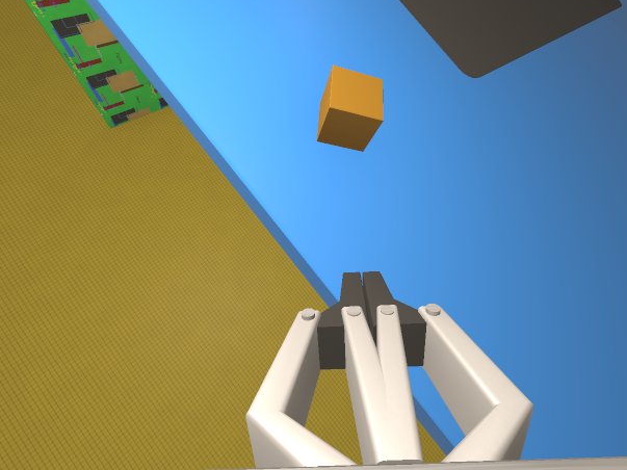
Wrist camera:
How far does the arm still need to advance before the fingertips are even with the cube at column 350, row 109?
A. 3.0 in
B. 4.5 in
A.
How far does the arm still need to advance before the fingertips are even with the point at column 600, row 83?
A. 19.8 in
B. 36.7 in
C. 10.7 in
C.
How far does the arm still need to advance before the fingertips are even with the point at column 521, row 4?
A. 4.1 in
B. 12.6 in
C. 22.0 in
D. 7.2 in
B.
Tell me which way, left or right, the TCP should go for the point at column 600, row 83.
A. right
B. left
A.
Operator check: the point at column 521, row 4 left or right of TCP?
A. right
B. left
A.
